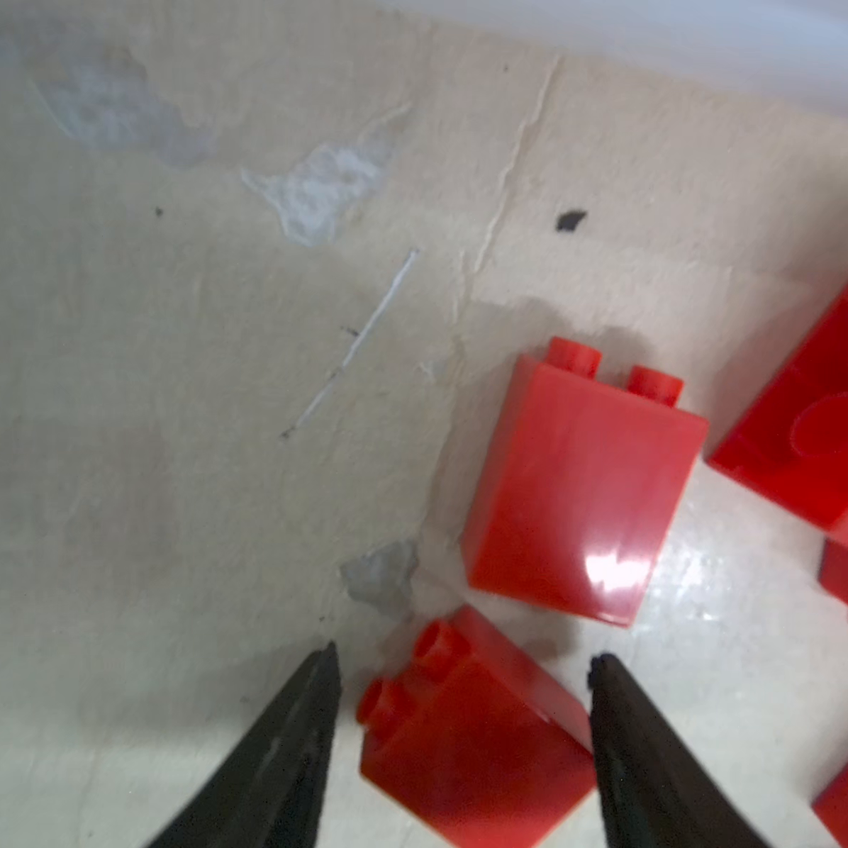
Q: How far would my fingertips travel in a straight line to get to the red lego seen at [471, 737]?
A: 0.8 centimeters
